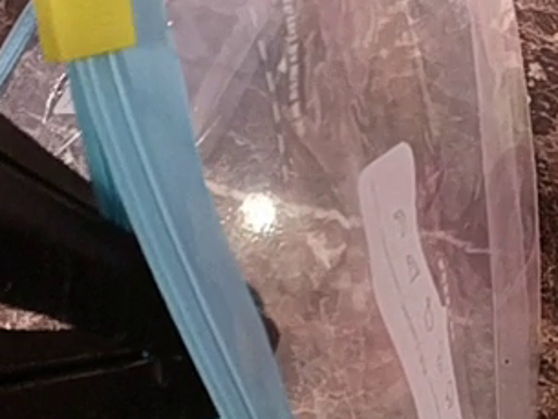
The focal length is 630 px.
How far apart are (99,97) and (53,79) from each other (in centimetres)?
32.1

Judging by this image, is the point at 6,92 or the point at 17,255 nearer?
the point at 17,255

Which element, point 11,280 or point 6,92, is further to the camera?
point 6,92

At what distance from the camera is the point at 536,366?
9.53 inches

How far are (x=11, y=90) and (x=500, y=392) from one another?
1.057 ft

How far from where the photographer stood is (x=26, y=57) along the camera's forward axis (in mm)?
369

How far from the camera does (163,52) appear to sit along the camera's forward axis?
0.068 meters

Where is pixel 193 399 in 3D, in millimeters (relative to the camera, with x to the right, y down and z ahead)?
(-12, 25, 81)

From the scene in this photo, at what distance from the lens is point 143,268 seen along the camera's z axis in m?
0.071

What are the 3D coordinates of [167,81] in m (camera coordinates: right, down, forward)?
(-0.013, -0.014, 0.068)

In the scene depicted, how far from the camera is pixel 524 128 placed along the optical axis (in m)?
0.276

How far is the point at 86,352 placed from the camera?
82 mm

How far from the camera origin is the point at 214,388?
0.073 metres

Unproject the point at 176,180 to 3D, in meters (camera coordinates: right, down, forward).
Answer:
(-0.012, -0.003, 0.070)

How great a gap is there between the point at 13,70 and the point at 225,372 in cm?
35.4

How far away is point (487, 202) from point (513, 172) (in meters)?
0.019

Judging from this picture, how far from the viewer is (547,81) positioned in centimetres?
28.0

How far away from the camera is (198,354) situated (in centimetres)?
7.2

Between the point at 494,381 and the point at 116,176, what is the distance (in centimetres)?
21.9

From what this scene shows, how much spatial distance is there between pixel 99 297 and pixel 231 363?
0.057ft
